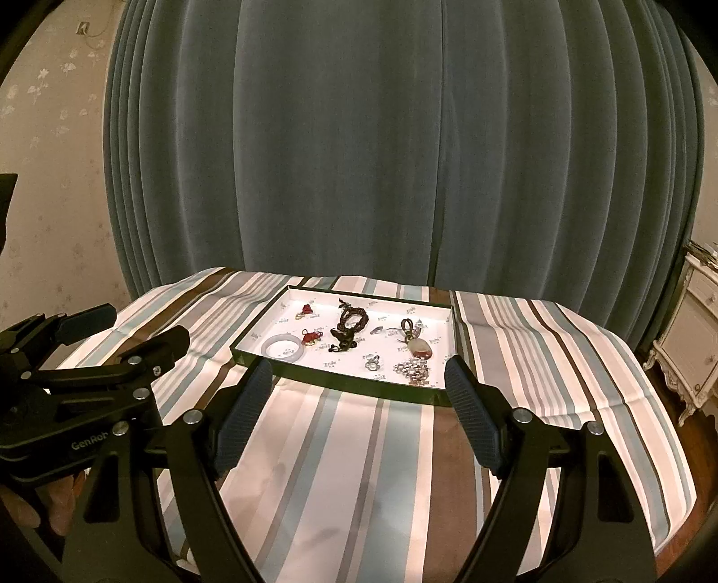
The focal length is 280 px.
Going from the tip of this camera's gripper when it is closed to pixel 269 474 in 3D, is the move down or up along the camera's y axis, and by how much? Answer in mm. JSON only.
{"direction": "down", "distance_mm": 161}

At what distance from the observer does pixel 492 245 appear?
796 millimetres

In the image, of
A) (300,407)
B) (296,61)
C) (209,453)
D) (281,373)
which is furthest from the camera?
(296,61)

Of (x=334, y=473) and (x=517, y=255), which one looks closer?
(x=334, y=473)

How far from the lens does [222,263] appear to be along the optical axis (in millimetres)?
983

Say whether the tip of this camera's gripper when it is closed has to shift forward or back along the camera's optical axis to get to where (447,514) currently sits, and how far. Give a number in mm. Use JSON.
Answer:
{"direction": "forward", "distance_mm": 68}

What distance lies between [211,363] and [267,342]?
102 mm

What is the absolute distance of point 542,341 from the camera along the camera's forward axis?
1.432 ft

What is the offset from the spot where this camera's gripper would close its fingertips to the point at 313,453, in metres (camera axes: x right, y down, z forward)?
(-0.053, 0.146, 0.139)

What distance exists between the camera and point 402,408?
32.9 centimetres

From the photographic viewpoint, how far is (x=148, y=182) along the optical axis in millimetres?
760

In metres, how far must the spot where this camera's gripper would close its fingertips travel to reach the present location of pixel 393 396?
0.234

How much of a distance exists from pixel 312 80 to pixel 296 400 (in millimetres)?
818

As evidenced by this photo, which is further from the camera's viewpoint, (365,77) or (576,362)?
(365,77)

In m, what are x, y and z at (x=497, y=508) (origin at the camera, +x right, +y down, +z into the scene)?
(0.031, 0.050, 0.042)

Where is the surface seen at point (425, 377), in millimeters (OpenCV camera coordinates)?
(93, 123, 372)

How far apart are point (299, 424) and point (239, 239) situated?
0.815 m

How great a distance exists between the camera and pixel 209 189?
0.837 meters

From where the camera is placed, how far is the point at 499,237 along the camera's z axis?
0.806 meters

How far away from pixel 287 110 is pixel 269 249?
0.478 m

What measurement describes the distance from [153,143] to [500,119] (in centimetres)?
118.0

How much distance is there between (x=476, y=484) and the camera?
224mm

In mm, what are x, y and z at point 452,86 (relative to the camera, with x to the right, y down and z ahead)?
(260, -574, 585)

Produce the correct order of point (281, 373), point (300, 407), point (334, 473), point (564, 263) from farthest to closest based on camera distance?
point (564, 263)
point (281, 373)
point (300, 407)
point (334, 473)

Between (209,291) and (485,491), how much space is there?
66.5cm

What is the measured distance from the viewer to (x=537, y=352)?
40.9 cm

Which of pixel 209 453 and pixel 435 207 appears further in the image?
pixel 435 207
